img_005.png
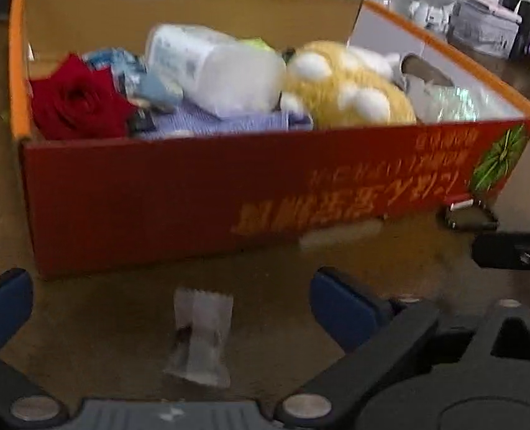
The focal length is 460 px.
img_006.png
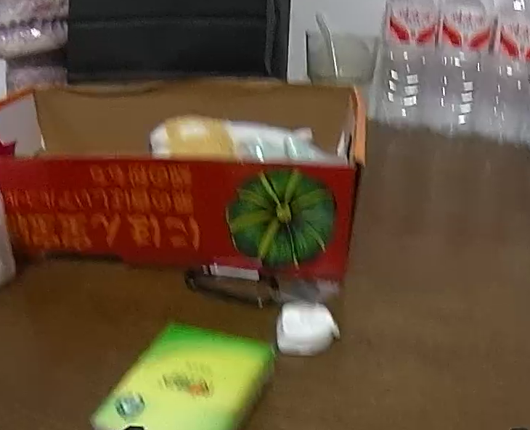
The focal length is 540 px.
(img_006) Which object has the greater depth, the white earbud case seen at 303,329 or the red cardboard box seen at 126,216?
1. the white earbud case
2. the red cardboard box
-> 2. the red cardboard box
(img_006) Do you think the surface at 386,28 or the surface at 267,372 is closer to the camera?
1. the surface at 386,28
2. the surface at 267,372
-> 2. the surface at 267,372
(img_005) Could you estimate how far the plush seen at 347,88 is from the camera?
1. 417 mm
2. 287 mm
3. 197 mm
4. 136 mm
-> 2. 287 mm
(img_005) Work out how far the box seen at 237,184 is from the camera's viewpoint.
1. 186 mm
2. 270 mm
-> 1. 186 mm
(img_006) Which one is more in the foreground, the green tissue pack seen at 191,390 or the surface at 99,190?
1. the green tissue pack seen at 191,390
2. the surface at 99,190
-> 1. the green tissue pack seen at 191,390
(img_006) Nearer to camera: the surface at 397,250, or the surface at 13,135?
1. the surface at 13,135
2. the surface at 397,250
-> 2. the surface at 397,250
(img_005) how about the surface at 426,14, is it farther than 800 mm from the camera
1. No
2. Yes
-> 1. No
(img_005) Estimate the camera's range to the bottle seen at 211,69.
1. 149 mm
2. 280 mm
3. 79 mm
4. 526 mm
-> 2. 280 mm
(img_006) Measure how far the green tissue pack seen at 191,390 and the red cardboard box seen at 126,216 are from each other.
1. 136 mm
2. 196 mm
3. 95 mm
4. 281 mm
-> 1. 136 mm
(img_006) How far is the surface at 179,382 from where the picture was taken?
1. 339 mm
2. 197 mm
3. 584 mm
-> 2. 197 mm
